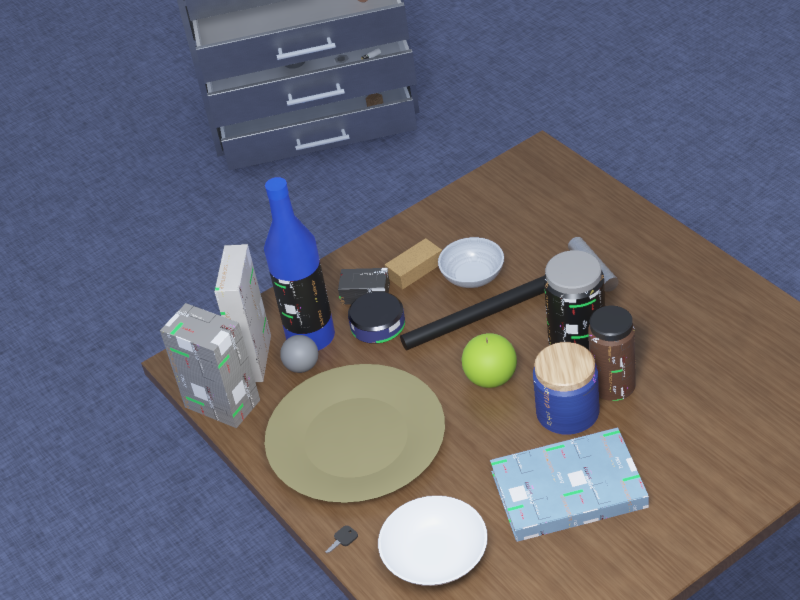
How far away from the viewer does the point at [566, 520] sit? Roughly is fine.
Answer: 2.0 metres.
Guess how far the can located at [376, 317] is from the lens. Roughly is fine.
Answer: 2.3 metres.
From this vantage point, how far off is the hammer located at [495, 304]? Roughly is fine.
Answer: 2.3 metres.
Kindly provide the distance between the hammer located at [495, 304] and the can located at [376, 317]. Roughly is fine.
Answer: 0.2 metres.
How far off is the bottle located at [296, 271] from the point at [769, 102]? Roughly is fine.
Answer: 1.9 metres.
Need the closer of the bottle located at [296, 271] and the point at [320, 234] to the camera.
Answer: The bottle located at [296, 271].
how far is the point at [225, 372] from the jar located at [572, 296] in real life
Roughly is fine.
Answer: 0.5 metres.
